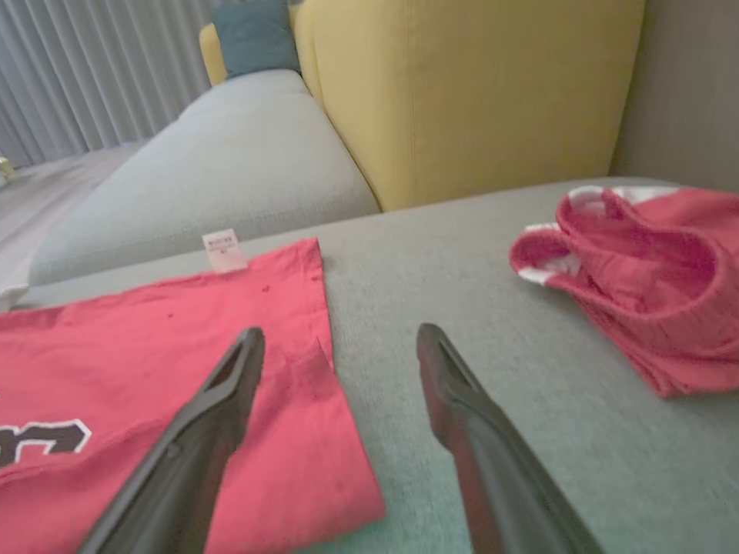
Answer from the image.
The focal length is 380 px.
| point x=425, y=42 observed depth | 44 cm. |
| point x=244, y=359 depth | 9 cm. |
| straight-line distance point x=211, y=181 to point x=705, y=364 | 63 cm. |
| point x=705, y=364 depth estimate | 17 cm. |
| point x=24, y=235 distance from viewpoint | 166 cm. |
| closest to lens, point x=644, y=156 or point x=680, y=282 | Point x=680, y=282. |
